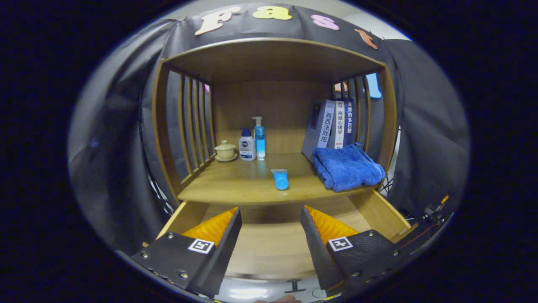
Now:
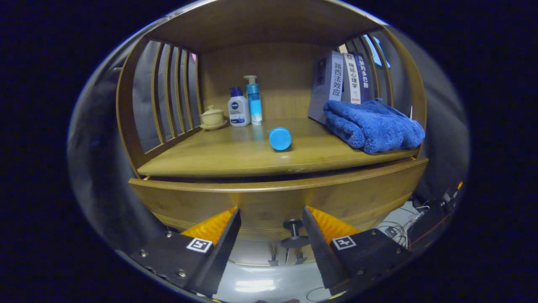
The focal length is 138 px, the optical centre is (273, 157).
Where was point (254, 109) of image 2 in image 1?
[260, 147]
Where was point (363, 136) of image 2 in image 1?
[332, 182]
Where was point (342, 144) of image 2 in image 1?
[320, 184]
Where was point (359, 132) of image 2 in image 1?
[330, 179]
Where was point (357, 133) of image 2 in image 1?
[328, 180]
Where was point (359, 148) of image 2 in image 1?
[330, 188]
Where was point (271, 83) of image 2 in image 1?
[274, 122]
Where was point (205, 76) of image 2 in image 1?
[218, 109]
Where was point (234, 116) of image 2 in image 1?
[243, 152]
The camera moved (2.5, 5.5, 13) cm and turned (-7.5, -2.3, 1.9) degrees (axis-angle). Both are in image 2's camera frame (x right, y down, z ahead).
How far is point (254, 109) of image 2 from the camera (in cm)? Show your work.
In image 1: (260, 147)
Lens distortion: too large to triangulate
Estimated depth: about 39.5 cm
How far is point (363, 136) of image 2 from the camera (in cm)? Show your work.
In image 1: (332, 182)
Lens distortion: too large to triangulate
Estimated depth: about 15.8 cm
